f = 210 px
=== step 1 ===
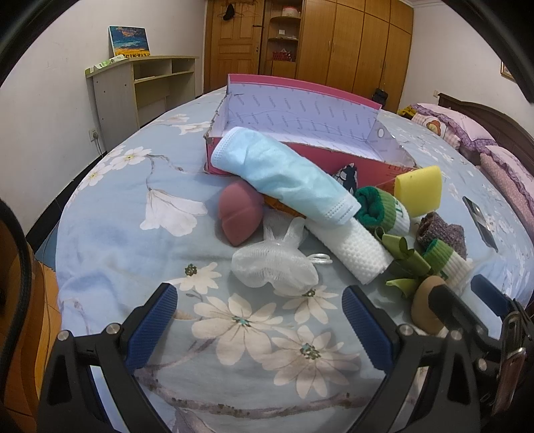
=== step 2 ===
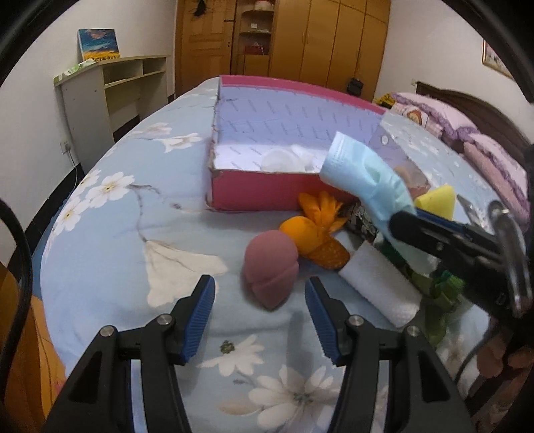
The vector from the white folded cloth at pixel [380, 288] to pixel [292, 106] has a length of 26.4 cm.
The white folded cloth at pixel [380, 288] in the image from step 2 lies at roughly 13.2 cm from the camera.
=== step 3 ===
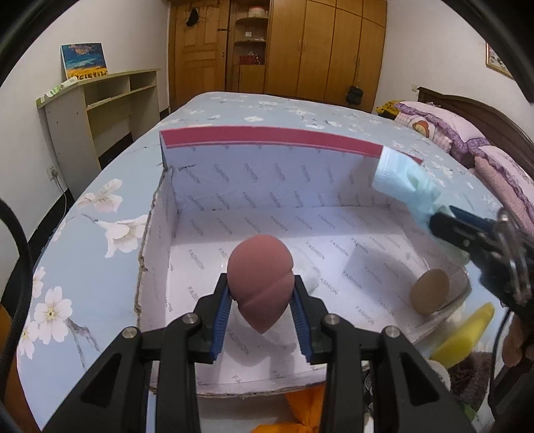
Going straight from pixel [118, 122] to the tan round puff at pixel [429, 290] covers 212.3 cm.
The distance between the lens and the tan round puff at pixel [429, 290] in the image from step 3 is 13.0 cm.
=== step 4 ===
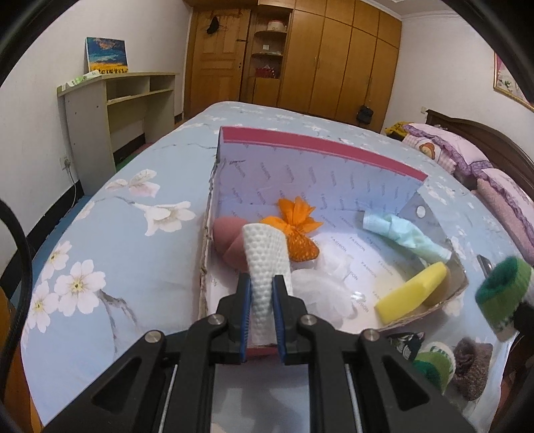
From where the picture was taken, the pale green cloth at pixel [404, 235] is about 18.7 cm away.
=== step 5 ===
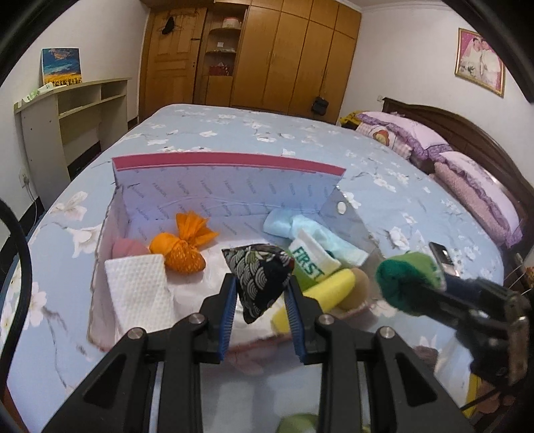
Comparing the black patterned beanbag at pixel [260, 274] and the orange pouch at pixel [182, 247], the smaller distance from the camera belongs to the black patterned beanbag.
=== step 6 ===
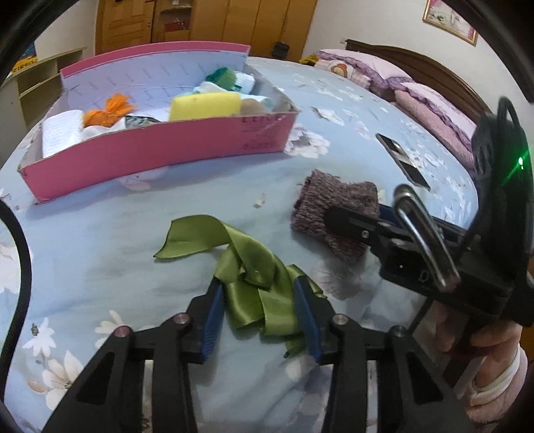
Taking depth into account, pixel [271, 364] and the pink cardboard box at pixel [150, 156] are 17.4 cm apart.
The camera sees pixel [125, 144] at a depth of 12.3 cm.
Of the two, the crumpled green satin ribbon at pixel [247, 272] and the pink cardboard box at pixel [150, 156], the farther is the pink cardboard box.
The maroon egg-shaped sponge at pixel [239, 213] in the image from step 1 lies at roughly 15.5 cm from the camera.
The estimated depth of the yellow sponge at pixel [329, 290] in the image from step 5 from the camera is 14.7 cm.
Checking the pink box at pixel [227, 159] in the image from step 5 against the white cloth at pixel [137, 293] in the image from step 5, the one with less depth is the white cloth.
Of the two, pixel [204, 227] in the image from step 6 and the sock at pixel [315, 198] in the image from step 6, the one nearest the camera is pixel [204, 227] in the image from step 6.
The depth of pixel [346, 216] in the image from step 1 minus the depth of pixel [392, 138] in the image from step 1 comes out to -12.4 cm.
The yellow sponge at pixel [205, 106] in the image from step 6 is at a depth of 14.3 cm.
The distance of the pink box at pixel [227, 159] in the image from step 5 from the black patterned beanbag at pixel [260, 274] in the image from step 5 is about 13.6 cm.
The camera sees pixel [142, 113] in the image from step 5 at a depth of 244.4 cm.
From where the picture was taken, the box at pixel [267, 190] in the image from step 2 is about 17.1 cm away.
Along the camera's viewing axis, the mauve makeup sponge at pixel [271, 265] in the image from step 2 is 12.6 cm out.
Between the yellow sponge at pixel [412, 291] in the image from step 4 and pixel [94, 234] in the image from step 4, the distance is 31.0 cm.
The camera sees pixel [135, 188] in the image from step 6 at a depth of 14.4 cm.
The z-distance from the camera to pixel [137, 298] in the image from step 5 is 12.9 cm.
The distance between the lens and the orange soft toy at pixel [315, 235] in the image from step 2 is 14.9 cm.
